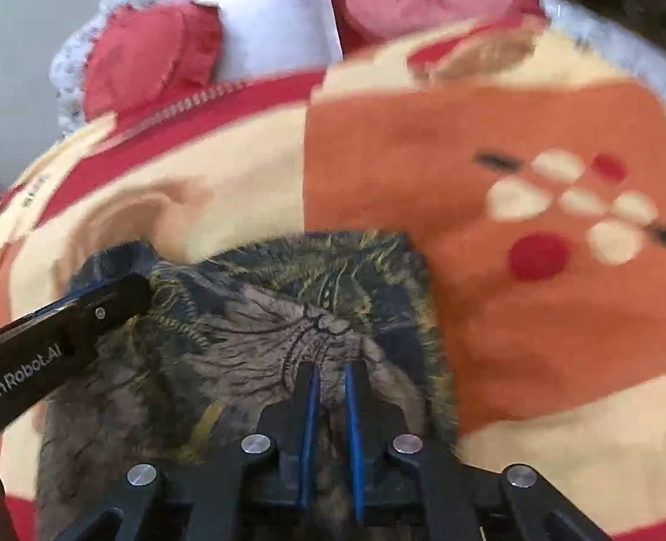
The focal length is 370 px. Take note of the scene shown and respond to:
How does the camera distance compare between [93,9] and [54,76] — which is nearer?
[54,76]

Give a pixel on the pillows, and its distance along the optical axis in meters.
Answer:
[274, 14], 0.562 meters

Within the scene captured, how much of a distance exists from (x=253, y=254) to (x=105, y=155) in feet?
1.02

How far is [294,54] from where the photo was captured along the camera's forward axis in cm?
59.0

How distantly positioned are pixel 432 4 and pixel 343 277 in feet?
2.10

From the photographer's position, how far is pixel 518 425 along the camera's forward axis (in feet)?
0.51

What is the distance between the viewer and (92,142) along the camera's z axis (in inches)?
15.68

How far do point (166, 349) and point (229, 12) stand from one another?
67.8cm

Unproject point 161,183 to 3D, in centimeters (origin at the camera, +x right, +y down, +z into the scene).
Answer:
(-12.0, -6.1, 23.4)

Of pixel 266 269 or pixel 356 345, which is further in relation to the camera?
pixel 266 269

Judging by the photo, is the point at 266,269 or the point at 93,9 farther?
the point at 93,9

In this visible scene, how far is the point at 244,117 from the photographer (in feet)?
0.87

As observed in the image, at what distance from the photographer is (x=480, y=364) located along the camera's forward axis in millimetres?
170

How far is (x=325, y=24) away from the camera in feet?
1.96

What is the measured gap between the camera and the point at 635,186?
203mm

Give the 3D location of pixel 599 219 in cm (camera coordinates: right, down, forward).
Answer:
(15.5, -3.0, 17.2)

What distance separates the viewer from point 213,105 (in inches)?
12.30

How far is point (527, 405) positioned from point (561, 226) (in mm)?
97
